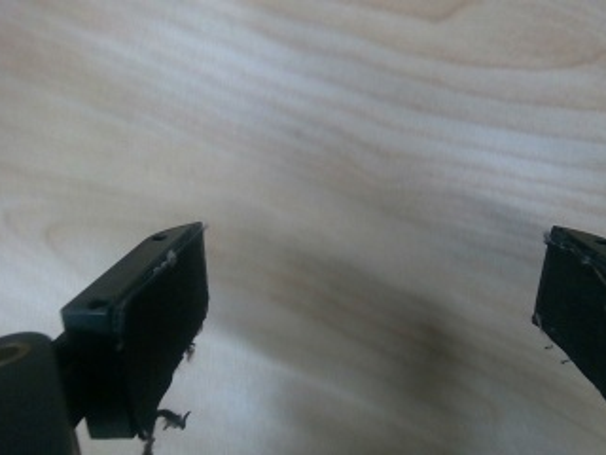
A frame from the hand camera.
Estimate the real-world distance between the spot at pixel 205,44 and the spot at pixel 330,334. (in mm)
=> Roughly 109 mm
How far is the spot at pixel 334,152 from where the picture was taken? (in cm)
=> Roughly 13.8 cm
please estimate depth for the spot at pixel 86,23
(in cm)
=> Roughly 15.2 cm
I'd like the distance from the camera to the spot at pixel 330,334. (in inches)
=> Roughly 5.1 in
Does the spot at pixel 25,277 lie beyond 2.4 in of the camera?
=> Yes
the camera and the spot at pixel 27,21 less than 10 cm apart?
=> No
